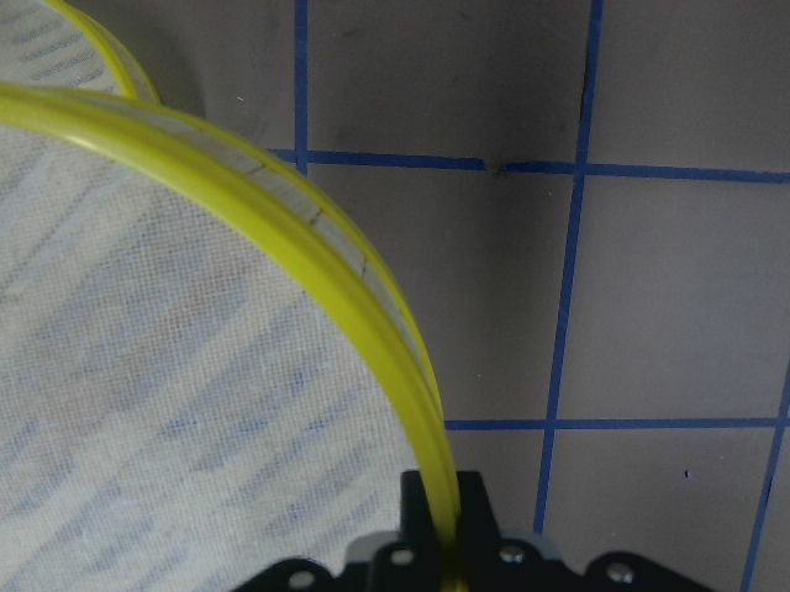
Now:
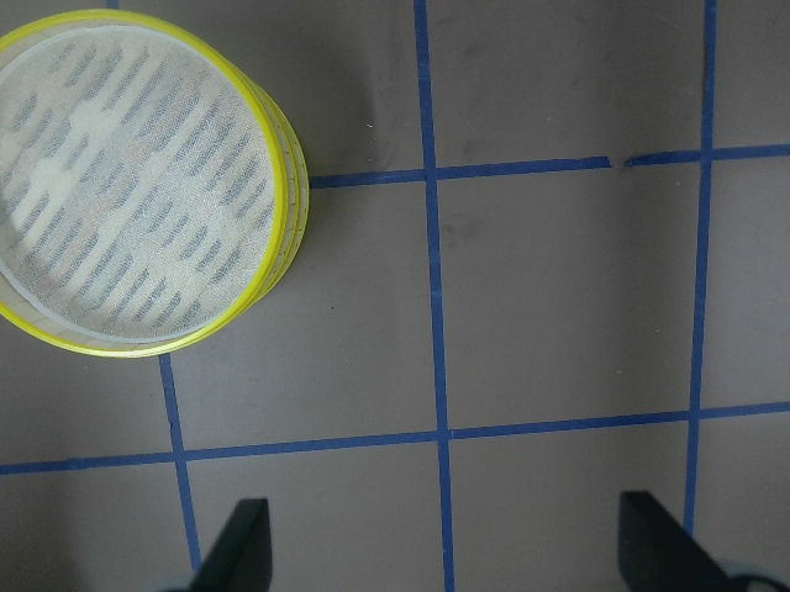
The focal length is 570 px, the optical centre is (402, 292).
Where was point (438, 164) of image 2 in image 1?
[310, 147]
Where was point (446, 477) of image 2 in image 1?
hidden
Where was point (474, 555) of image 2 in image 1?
hidden
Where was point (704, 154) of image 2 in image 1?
[577, 168]
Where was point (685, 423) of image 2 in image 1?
[541, 432]
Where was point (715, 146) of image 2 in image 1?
[589, 160]
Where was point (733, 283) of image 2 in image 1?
[597, 298]
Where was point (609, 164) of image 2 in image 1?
[483, 167]
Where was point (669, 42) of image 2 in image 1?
[552, 51]
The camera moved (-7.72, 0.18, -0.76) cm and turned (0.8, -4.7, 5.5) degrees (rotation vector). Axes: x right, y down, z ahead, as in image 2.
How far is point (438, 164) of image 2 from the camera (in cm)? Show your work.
Same point in image 1: (310, 147)
Lens distortion: small
Corrected for the turn = (310, 147) rotated by (-0.8, 4.7, -5.5) degrees = (345, 164)
Parallax in x = 345 - 438 = -93 px
Pixels from centre = 345 - 402 = -57 px
Depth = (focal length * move right - pixels from centre * move ahead) / parallax = (570 * (-7.72) - (-57) * (-0.76)) / (-93) = (-4400.4 - 43.32) / (-93) = -4443.72 / (-93) = 47.8 cm
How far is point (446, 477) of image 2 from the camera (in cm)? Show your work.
Same point in image 1: hidden, so can't triangulate
Depth by eye ≈ 53.6 cm
